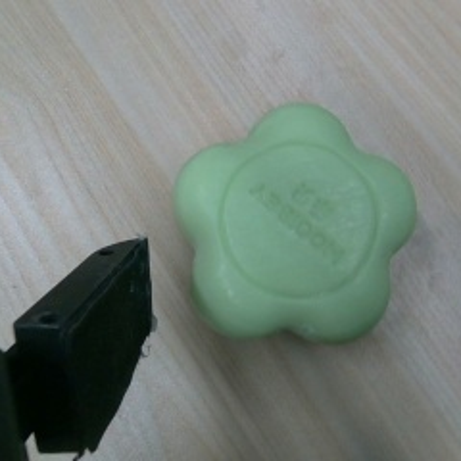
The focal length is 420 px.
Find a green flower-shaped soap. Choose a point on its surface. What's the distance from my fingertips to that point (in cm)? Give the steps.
Where the fingertips would meet: at (301, 254), depth ≈ 11.2 cm
Green flower-shaped soap: at (294, 206), depth ≈ 10.4 cm
Ahead = object depth − fingertip depth = 10.4 − 11.2 = -0.8 cm
Right of the fingertips ≈ -0.2 cm
Down from the fingertips ≈ -1.2 cm
Distance = √(ahead² + right² + down²) = √((-0.8)² + (-0.2)² + (-1.2)²) = 1.5 cm
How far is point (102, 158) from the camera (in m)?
0.139
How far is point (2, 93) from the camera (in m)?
0.139
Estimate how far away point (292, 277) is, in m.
0.102
